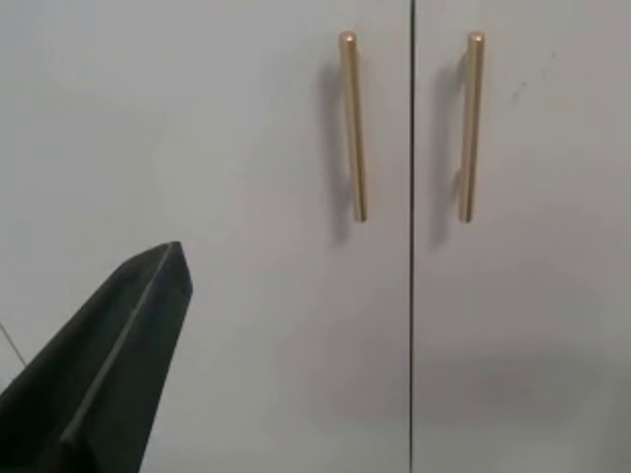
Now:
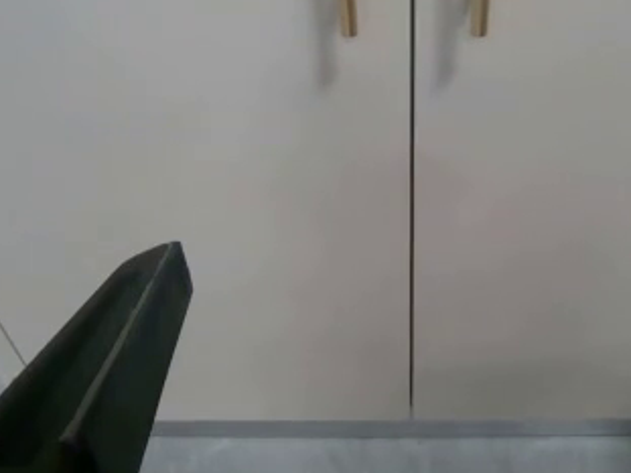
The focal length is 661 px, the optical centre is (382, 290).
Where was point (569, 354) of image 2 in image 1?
[549, 435]
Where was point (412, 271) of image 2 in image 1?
[413, 374]
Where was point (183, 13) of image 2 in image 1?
[224, 195]
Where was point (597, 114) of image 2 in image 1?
[568, 263]
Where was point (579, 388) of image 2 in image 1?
[559, 460]
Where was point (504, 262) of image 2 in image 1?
[491, 368]
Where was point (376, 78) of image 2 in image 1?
[383, 238]
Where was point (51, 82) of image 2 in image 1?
[112, 241]
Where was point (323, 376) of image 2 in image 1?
[334, 452]
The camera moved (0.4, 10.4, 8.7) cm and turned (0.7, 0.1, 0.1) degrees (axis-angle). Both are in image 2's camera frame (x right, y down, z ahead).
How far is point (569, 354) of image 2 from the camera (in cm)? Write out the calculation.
Same point in image 1: (549, 435)
Lens distortion: small
Without the rotation = (549, 435) rotated by (-0.7, -0.1, -0.1) degrees = (548, 443)
Disparity in y = 443 − 354 = 89 px
Pixels from centre = 443 − 290 = 153 px
Depth = (focal length × move down − pixels from centre × move ahead) ÷ disparity = (661 × 10.4 − 153 × 8.7) ÷ 89 = (6874.4 − 1331.1) ÷ 89 = 5543.3 ÷ 89 = 62.3 cm
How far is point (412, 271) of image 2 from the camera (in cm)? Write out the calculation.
Same point in image 1: (413, 374)
Lens distortion: small
Without the rotation = (413, 374) rotated by (-0.7, -0.1, -0.1) degrees = (412, 382)
Disparity in y = 382 − 271 = 111 px
Pixels from centre = 382 − 290 = 92 px
Depth = (focal length × move down − pixels from centre × move ahead) ÷ disparity = (661 × 10.4 − 92 × 8.7) ÷ 111 = (6874.4 − 800.4) ÷ 111 = 6074 ÷ 111 = 54.7 cm
